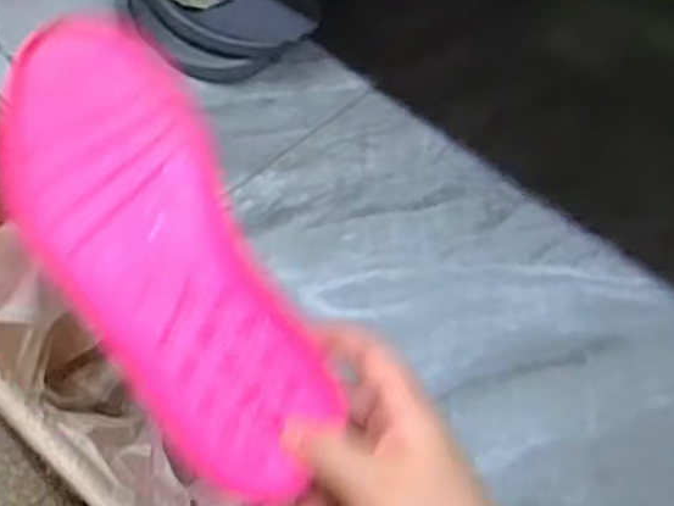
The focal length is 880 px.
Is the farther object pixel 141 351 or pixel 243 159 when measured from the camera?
pixel 243 159

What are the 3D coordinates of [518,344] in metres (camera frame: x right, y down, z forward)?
(0.121, 0.061, 0.595)

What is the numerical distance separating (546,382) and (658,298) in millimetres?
115

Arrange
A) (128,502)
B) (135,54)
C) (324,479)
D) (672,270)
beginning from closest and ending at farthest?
1. (324,479)
2. (135,54)
3. (672,270)
4. (128,502)

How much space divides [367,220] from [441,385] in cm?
14.0

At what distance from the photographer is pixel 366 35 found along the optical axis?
0.780 meters

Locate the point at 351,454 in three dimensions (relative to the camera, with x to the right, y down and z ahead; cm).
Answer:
(0.6, 8.5, 37.3)

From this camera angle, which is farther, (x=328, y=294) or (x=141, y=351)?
(x=328, y=294)

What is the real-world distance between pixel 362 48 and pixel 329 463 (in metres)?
0.475

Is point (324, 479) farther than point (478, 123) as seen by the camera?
No

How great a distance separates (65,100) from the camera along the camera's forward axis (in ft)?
1.350

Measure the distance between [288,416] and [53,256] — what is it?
0.133m

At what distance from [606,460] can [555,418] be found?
0.039 m

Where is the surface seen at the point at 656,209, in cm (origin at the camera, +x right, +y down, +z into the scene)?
(25.0, -3.4, 71.0)

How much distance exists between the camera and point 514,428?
1.845ft

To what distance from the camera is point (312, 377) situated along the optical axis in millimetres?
401

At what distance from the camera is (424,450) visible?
37.4 centimetres

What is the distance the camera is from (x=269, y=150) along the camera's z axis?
675mm

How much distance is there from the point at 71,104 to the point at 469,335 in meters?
0.309

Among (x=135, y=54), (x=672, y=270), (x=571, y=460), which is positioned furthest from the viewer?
(x=672, y=270)

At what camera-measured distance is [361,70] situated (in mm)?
744

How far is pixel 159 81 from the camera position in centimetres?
42.4

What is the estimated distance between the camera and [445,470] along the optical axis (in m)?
0.371
